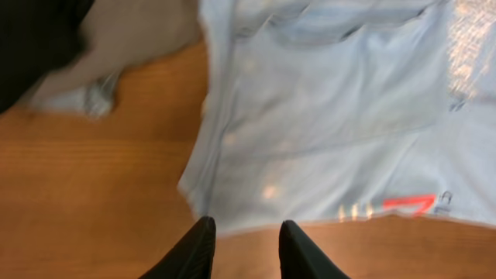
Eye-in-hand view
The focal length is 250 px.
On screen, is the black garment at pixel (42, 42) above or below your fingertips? Above
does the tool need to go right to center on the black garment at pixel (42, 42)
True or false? False
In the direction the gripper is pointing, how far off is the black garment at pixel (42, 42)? 4.5 inches
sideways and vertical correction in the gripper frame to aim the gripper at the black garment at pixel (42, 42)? Left by 5.6 inches; up by 2.3 inches
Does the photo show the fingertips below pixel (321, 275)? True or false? False
